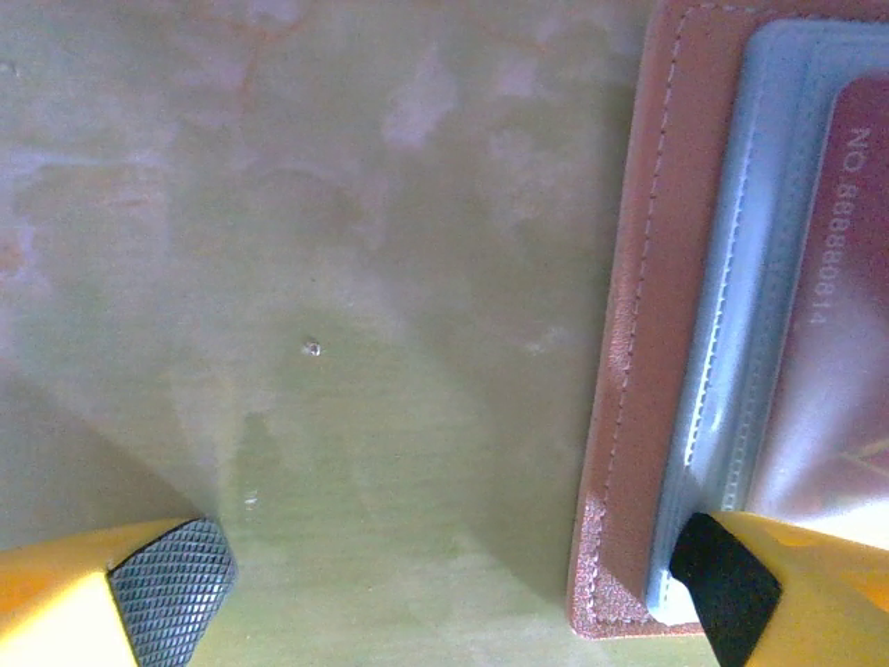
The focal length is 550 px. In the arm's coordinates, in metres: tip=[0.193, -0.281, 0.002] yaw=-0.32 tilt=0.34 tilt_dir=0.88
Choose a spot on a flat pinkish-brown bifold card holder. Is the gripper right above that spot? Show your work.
Flat pinkish-brown bifold card holder: pixel (624, 348)
Spot straight below the gripper: (450, 503)
Offset right in the image ~ 0.027 m
Offset up in the image ~ 0.029 m
Image right, in the arm's axes = (cos(yaw), sin(yaw)) = (cos(-0.32), sin(-0.32)) = (0.949, -0.315)
Image up, in the arm's axes = (-sin(yaw), cos(yaw)) = (0.315, 0.949)
Move = offset right * image right + offset up * image up = 0.027 * (0.949, -0.315) + 0.029 * (0.315, 0.949) = (0.035, 0.019) m
Goal = tip + move = (0.193, -0.281) + (0.035, 0.019) = (0.228, -0.262) m
Length of the move = sqrt(0.035**2 + 0.019**2) = 0.040 m
Lined up (within 0.02 m)? 0.040 >= 0.02, so no
